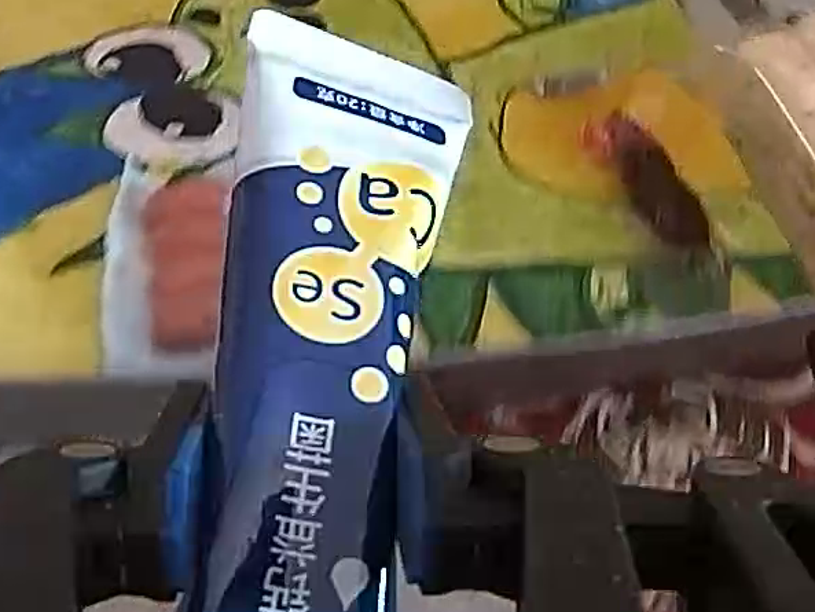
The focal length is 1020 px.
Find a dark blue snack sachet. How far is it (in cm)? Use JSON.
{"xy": [347, 154], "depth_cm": 16.4}
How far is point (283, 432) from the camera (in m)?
0.131
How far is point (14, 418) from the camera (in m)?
0.265
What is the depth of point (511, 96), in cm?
40.0
